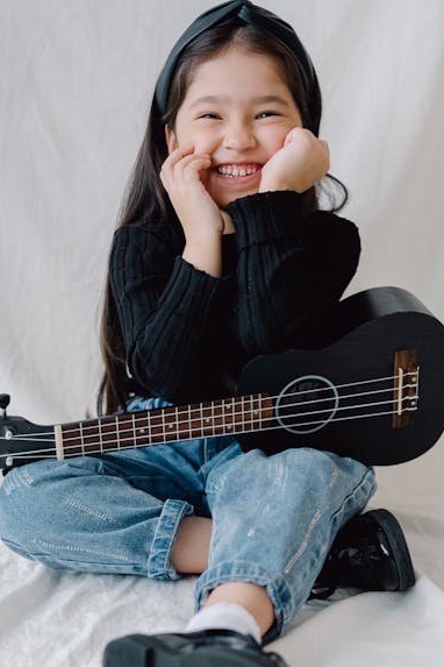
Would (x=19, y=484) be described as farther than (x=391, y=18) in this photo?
No

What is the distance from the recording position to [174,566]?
1.21 metres

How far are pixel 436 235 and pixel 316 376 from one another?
0.60m

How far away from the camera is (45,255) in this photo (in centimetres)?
168

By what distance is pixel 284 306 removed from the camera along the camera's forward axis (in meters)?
1.24

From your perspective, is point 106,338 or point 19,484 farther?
point 106,338

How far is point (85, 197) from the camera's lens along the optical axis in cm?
169

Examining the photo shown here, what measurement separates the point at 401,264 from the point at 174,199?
1.94 feet

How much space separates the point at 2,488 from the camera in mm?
1234

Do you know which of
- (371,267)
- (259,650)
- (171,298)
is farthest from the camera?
(371,267)

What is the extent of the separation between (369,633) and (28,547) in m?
0.45

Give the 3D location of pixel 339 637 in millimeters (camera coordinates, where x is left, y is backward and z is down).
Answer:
(-131, -1046, 338)

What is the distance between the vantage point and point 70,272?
5.56 ft

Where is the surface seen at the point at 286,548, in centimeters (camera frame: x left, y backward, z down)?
(-7, -100, 23)

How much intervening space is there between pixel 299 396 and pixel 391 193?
1.97 feet

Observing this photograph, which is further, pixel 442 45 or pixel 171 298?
pixel 442 45

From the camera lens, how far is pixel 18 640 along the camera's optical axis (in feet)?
3.53

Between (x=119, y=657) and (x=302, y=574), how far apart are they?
24cm

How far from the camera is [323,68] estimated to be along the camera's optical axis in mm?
1664

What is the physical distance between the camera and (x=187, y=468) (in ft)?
4.38

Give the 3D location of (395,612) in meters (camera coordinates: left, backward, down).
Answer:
(-0.21, -1.12, 0.33)

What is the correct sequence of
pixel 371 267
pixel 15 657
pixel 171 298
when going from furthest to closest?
pixel 371 267 > pixel 171 298 > pixel 15 657

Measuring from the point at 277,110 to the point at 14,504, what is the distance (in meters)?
0.64
